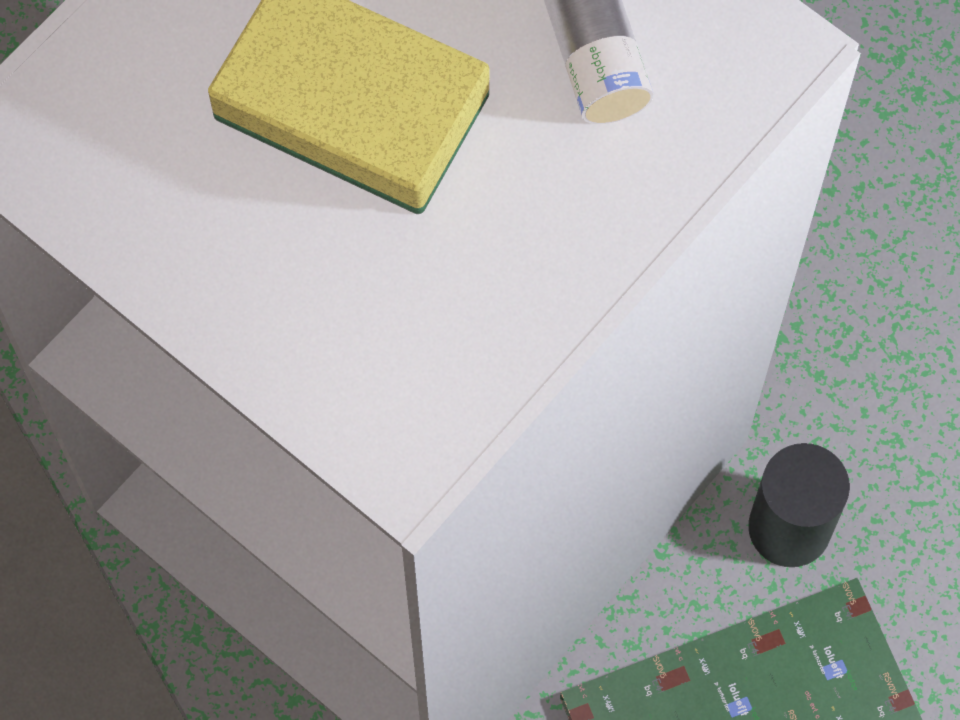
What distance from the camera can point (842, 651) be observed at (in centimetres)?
163.2

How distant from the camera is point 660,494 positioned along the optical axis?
1.550 meters

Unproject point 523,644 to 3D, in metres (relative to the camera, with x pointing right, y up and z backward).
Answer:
(0.025, -0.161, -1.496)

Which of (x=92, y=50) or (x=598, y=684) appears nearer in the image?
(x=92, y=50)

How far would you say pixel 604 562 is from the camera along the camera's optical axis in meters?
1.544

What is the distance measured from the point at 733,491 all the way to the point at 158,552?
0.366m

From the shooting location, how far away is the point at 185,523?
1.673 metres

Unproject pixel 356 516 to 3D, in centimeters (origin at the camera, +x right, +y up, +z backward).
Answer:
(-6.5, -8.2, -139.4)

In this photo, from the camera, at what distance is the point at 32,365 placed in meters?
1.423

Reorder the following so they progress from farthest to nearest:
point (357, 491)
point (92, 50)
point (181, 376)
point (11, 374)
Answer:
point (11, 374) → point (181, 376) → point (92, 50) → point (357, 491)

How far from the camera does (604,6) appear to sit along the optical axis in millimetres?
1160

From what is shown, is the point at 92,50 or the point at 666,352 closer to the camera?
the point at 92,50

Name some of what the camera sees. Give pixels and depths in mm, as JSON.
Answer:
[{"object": "cylinder", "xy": [798, 504], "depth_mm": 1591}]

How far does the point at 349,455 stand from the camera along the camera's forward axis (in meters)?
1.122

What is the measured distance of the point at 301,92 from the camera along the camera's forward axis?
1150 mm

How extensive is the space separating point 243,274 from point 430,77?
0.118 meters

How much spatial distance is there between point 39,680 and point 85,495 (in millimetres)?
841

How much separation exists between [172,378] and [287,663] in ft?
0.943
